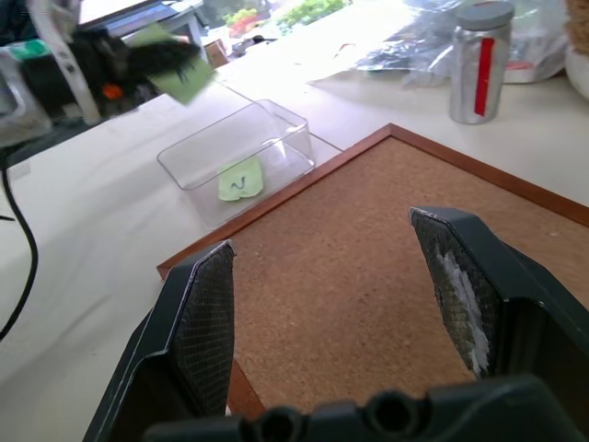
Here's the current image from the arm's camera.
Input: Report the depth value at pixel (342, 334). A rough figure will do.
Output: Depth: 247 mm.
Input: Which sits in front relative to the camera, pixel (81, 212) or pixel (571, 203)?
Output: Closer: pixel (571, 203)
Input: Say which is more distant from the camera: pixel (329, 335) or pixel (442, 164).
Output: The farther one is pixel (442, 164).
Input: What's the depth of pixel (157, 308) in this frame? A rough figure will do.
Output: About 67 mm from the camera.
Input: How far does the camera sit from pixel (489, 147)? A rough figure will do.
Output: Pixel (489, 147) sits about 366 mm away.
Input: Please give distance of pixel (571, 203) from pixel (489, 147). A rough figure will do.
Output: It's about 105 mm.
